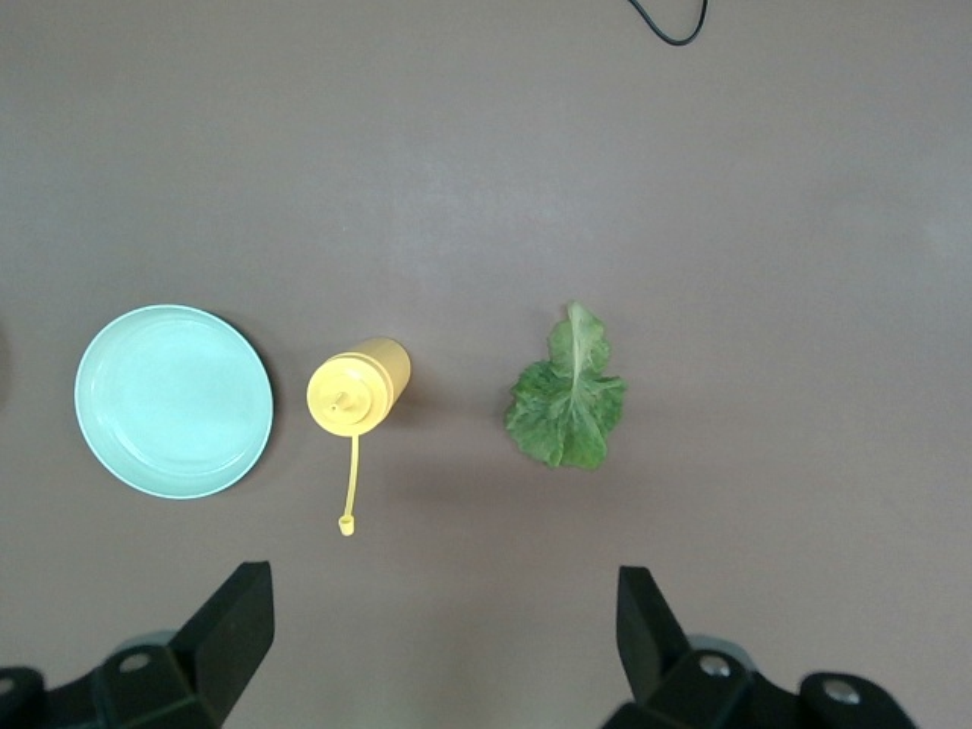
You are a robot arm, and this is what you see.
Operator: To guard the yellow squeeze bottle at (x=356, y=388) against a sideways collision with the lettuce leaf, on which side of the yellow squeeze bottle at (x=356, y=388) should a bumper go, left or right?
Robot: Right.
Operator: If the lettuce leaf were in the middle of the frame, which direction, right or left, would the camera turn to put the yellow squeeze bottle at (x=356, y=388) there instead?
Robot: Left.
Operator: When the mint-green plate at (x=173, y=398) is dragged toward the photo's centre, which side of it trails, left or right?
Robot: Left.
